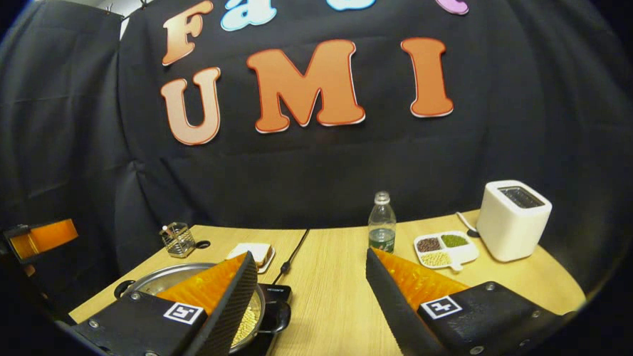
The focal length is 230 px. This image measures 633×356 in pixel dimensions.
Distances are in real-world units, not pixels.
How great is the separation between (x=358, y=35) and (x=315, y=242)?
2.415 ft

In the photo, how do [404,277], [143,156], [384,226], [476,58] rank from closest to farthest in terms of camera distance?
1. [404,277]
2. [384,226]
3. [476,58]
4. [143,156]

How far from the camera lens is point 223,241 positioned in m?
0.676

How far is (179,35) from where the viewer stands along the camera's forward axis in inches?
23.60

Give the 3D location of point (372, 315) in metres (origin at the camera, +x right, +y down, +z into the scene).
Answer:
(0.108, 0.299, 0.347)

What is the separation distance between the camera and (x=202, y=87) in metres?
0.671

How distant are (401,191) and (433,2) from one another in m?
0.801

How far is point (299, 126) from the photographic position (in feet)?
2.277

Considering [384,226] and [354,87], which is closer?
[384,226]

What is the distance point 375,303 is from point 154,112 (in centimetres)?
101.9

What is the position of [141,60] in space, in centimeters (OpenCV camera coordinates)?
(-75.2, -54.4, 62.7)

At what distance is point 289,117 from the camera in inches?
27.08

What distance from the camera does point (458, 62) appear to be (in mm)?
561

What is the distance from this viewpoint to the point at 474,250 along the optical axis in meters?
0.429

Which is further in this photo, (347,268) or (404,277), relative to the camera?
(347,268)

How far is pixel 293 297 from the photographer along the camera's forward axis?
426 millimetres

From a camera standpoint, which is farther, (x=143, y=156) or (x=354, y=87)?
(x=143, y=156)

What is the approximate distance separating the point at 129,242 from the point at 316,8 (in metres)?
1.297

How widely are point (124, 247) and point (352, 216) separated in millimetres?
988

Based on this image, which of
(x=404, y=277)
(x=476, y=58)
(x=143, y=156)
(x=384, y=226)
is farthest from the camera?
(x=143, y=156)

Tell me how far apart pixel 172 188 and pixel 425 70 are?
1082 mm

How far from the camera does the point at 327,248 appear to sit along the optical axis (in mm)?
606

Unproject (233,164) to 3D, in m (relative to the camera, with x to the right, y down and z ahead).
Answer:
(-0.289, -0.048, 0.760)
